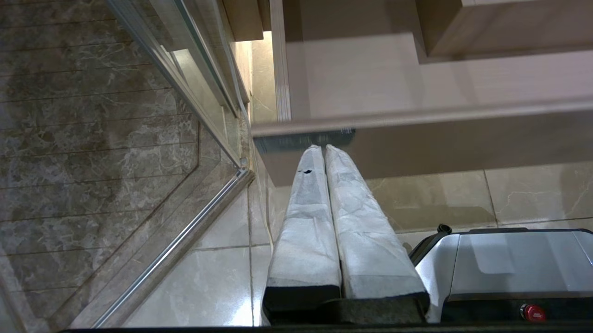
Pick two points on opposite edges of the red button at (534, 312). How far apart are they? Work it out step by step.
Physical size ≈ 3.3 cm
Opposite edges: (521, 312), (544, 312)
Apparent size = 544 − 521 = 23 px
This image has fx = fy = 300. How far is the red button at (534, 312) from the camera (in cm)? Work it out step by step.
Distance from the camera = focal length × physical size / apparent size = 300 × 3.3 / 23 = 43.0 cm
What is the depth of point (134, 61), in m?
0.800
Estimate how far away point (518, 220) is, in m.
0.712
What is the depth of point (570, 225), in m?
0.708
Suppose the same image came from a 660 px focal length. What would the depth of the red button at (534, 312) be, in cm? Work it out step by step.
Distance from the camera = focal length × physical size / apparent size = 660 × 3.3 / 23 = 94.7 cm
